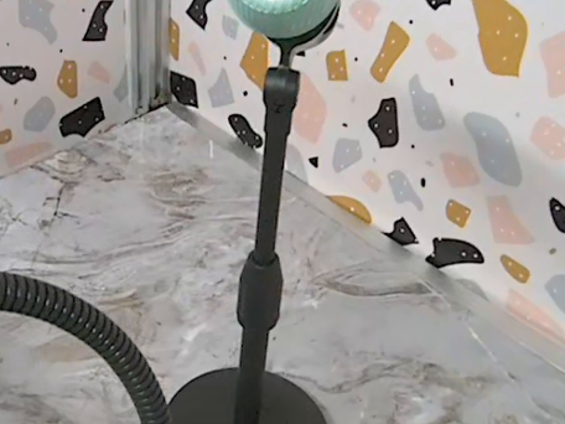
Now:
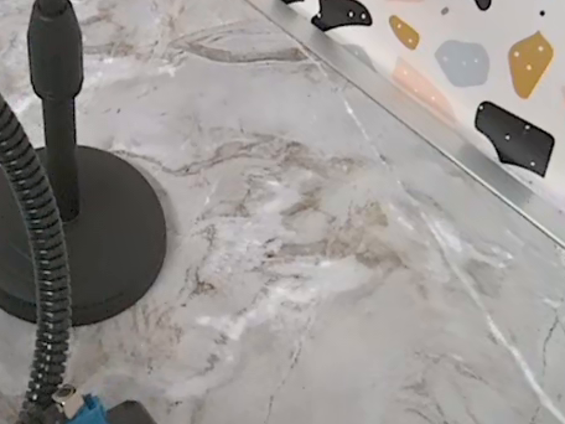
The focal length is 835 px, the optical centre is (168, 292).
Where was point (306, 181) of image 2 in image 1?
[446, 397]
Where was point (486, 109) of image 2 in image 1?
out of view
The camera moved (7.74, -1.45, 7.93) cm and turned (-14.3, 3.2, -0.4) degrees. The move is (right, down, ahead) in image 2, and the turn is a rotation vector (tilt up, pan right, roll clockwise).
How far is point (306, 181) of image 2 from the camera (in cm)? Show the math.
In image 1: (446, 397)
Lens distortion: small, but non-square pixels can throw off triangulation
Depth by eye ~ 51.7 cm
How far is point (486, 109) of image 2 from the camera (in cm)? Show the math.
In image 1: out of view, so can't triangulate
Depth by eye ~ 55.1 cm
